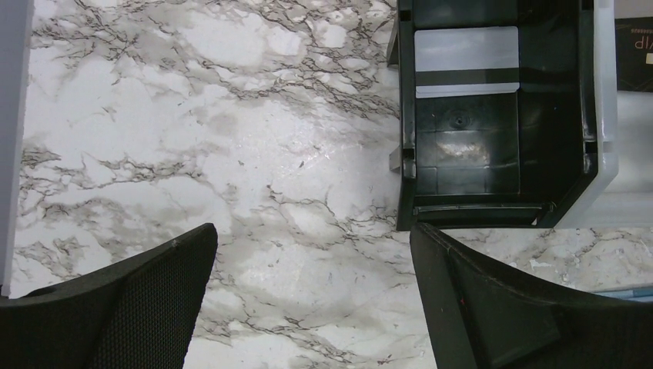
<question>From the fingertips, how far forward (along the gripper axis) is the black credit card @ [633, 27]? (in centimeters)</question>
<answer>19.1 cm or so.</answer>
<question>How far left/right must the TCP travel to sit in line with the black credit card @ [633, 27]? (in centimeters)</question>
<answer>Roughly 25.7 cm to the right for the black credit card @ [633, 27].</answer>
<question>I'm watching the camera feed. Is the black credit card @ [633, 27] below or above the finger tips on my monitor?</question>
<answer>In the photo, the black credit card @ [633, 27] is above the finger tips.</answer>
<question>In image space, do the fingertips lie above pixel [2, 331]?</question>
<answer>Yes.</answer>
